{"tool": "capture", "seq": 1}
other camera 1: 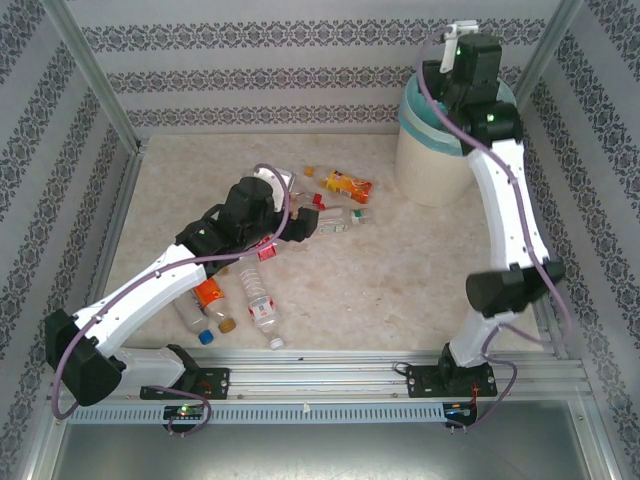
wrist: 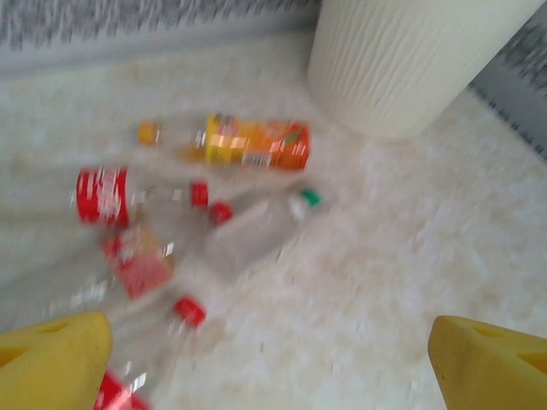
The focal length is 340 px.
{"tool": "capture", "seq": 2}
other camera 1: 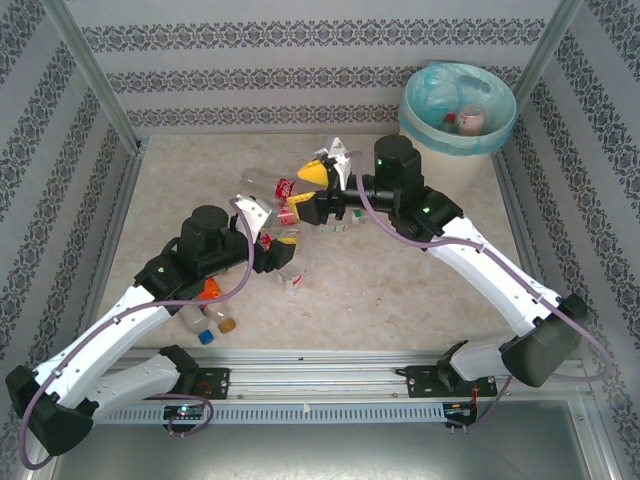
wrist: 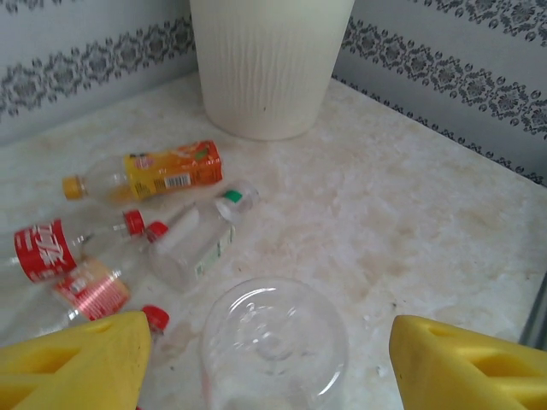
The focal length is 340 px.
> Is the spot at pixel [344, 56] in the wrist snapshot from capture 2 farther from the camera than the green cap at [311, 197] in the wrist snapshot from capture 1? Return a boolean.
true
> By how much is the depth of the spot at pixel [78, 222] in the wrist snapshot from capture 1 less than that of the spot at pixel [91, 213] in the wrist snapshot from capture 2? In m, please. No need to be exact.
0.08 m
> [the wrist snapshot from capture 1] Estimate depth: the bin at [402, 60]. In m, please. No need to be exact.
0.38 m
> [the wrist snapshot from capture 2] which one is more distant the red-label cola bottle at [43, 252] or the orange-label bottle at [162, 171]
the orange-label bottle
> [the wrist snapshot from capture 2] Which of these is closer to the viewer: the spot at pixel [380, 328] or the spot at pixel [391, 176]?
the spot at pixel [380, 328]
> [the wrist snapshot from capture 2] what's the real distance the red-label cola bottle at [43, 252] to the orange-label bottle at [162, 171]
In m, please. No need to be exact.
0.16 m
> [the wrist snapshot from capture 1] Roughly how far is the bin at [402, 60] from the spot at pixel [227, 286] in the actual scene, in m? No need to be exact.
0.32 m
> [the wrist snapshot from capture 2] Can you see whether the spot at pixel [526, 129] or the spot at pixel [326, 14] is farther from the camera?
the spot at pixel [526, 129]
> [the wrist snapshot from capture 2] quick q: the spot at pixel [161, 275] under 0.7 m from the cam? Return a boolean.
true
